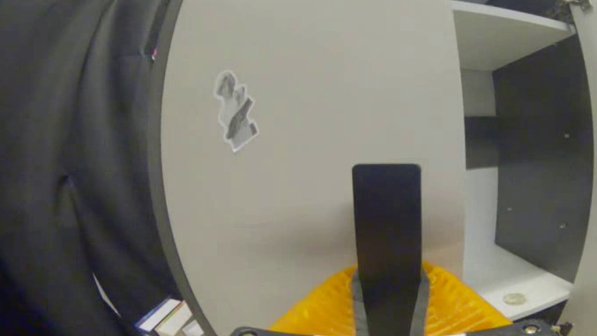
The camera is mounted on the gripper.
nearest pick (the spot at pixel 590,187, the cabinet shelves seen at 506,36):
spot at pixel 590,187
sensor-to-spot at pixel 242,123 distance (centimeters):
24.9
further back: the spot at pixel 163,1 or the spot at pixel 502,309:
spot at pixel 163,1
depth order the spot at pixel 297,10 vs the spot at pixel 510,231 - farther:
spot at pixel 510,231
